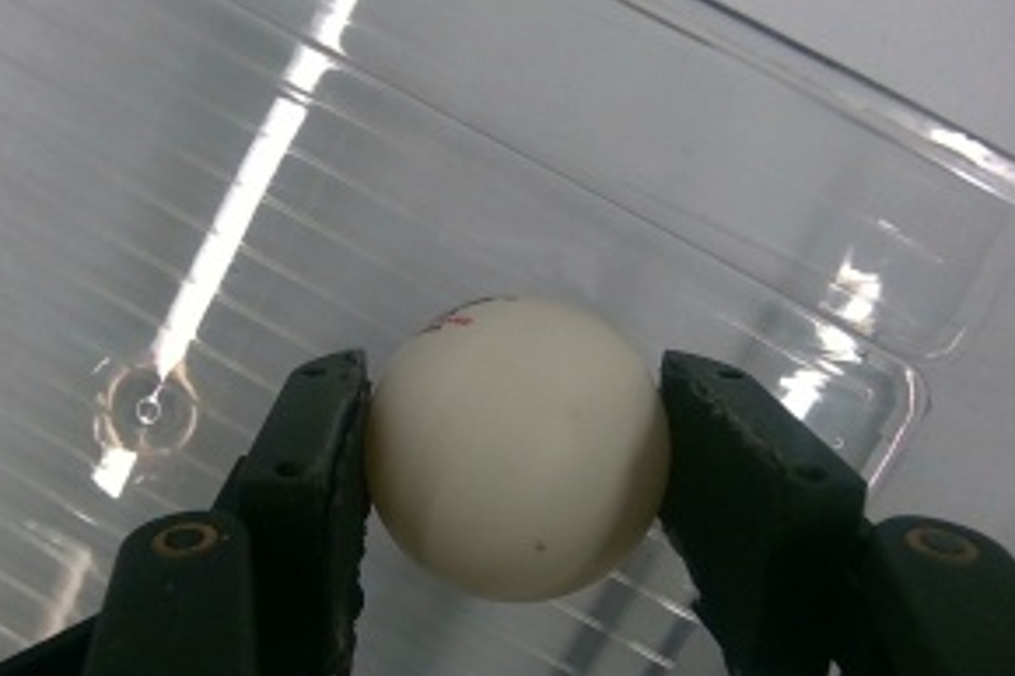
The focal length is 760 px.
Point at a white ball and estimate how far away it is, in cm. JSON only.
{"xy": [516, 432], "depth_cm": 8.0}
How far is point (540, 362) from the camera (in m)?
0.084
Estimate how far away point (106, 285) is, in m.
0.154
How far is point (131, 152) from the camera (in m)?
0.151
